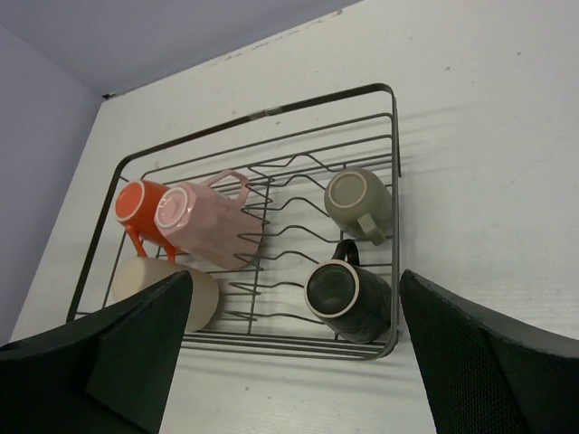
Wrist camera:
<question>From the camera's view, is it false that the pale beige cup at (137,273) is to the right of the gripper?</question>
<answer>Yes.</answer>
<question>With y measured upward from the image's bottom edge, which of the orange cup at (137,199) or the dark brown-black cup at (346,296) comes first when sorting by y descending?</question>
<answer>The orange cup.</answer>
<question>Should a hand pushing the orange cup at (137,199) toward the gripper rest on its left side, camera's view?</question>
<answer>Yes.</answer>
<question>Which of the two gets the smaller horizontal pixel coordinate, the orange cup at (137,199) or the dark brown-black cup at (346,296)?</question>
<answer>The orange cup.</answer>
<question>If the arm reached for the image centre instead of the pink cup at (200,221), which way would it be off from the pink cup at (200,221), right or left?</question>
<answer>Right.</answer>
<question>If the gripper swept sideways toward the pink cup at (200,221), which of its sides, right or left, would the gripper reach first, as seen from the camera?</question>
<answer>Right.</answer>
